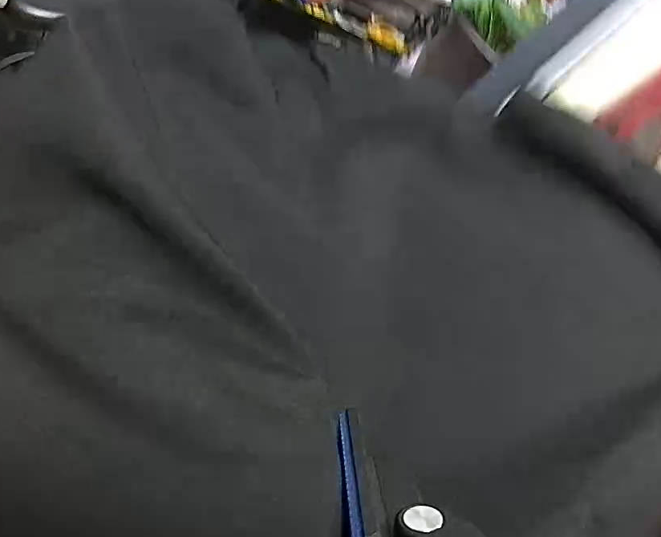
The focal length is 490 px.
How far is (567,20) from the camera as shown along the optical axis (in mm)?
1740

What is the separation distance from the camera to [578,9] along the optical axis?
169.4 cm

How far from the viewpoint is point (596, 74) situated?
1866 mm

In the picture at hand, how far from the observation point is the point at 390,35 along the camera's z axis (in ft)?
2.967

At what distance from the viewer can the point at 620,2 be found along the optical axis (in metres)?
1.597

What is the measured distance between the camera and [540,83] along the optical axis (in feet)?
6.332

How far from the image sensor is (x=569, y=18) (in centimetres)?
173.0
